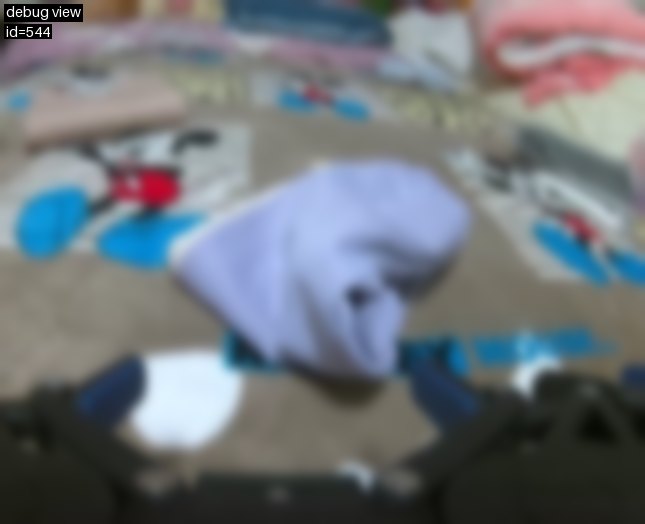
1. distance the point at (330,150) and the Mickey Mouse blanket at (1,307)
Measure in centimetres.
~45.6 centimeters
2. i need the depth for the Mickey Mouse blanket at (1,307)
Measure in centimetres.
~23.2 centimeters
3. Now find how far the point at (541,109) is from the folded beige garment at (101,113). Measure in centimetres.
~95.0 centimeters
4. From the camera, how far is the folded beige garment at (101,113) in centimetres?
~47.9 centimeters
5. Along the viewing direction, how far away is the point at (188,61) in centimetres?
~101.2 centimeters
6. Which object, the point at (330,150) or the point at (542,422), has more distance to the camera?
the point at (330,150)
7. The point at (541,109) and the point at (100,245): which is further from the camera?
the point at (541,109)
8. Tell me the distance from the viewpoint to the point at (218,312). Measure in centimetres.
~27.1 centimeters
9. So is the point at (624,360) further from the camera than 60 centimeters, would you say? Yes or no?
no
